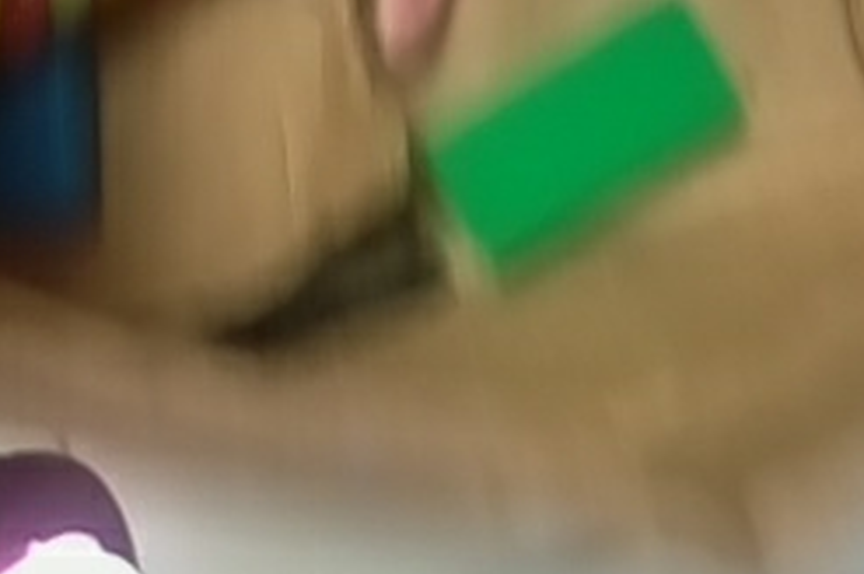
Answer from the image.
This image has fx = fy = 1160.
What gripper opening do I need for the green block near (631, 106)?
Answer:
1.2 inches
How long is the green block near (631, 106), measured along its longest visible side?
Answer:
2.5 inches
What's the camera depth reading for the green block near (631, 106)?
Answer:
9.3 inches
